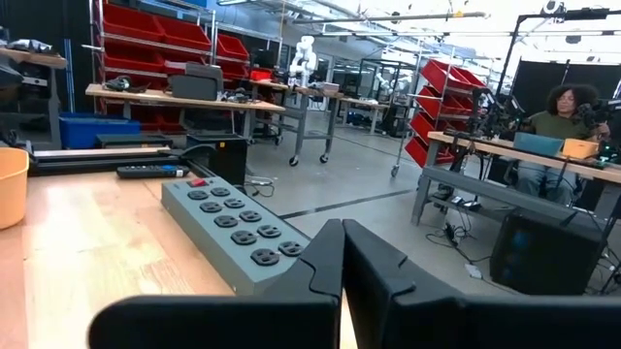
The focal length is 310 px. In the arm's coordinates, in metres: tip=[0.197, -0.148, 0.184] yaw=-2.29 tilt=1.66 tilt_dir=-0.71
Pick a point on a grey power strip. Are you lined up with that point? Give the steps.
Grey power strip: pixel (250, 246)
Spot straight below the gripper: below the picture
Error right in the picture ~ -0.067 m
Error up in the picture ~ 0.246 m
Picture right, in the arm's axes = (cos(yaw), sin(yaw)) = (cos(-2.29), sin(-2.29)) = (-0.659, -0.752)
Picture up, in the arm's axes = (-sin(yaw), cos(yaw)) = (0.752, -0.659)
Move = error right * picture right + error up * picture up = -0.067 * (-0.659, -0.752) + 0.246 * (0.752, -0.659) = (0.229, -0.112) m
Target = tip + move = (0.197, -0.148) + (0.229, -0.112) = (0.426, -0.260) m
Distance to move = sqrt(0.229**2 + (-0.112)**2) = 0.255 m
Lined up (within 0.02 m)? 0.255 >= 0.02, so no
